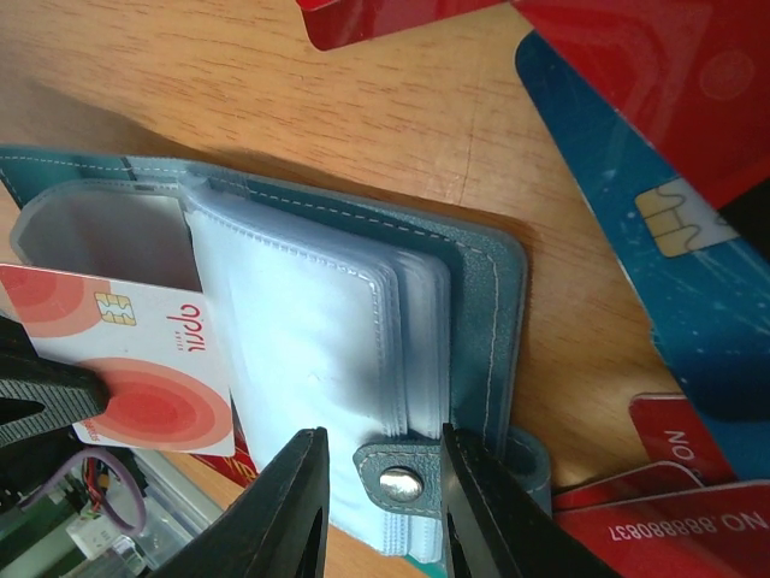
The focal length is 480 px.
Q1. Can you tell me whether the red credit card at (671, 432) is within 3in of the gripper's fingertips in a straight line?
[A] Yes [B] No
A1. [A] Yes

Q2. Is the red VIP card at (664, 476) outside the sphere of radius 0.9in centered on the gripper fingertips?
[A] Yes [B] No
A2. [A] Yes

